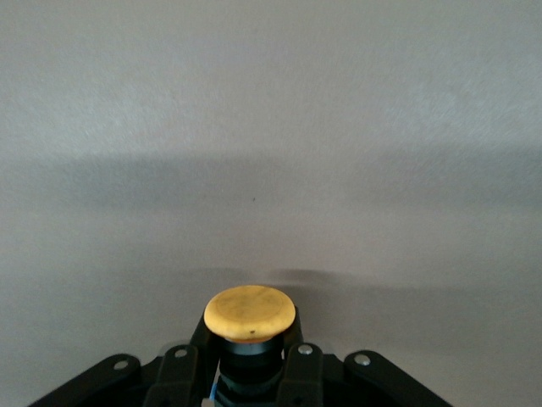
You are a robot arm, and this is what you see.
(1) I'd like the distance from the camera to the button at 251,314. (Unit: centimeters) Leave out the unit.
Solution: 13.6
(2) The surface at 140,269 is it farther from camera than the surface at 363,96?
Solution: yes
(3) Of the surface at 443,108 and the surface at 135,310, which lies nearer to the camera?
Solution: surface at 443,108
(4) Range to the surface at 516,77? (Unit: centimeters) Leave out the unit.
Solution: 15.1
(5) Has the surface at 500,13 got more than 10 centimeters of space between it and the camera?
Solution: yes
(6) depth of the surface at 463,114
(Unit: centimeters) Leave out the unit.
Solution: 15.6
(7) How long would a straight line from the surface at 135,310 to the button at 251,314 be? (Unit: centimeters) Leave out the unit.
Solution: 9.4
